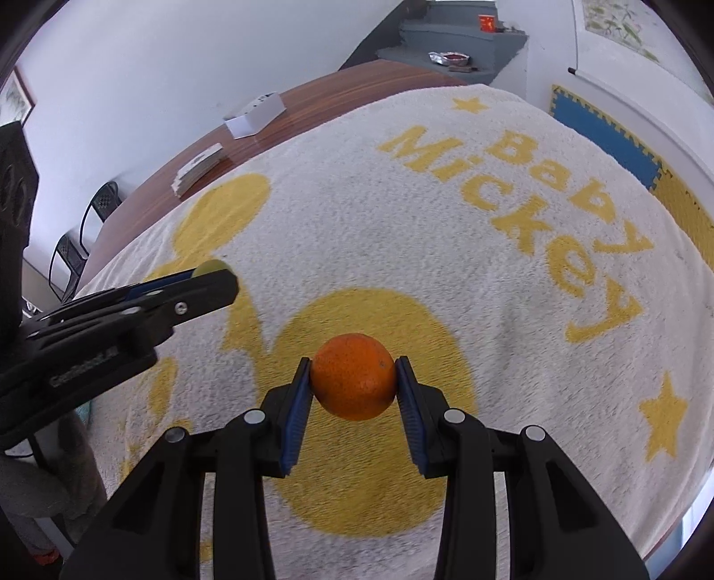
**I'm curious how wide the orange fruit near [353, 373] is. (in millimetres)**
35 millimetres, roughly.

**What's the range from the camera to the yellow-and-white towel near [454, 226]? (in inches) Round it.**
8 inches from the camera.

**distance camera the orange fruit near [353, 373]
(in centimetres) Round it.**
10 centimetres or so.

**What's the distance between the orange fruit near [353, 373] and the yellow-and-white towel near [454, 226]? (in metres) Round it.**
That's roughly 0.14 metres.

